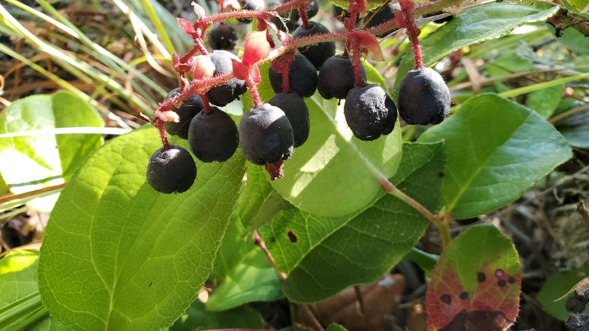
What distance separates the red stem at (357, 63) from the camera? Use cm. Leave out the unit. -> 11.6
depth of the blue-black fruit at (266, 135)
Use cm. Leave out the unit. -> 10.7
What's the camera depth reading for the red-tinged leaf at (475, 283)? Use cm. Leave out the unit. -> 14.7
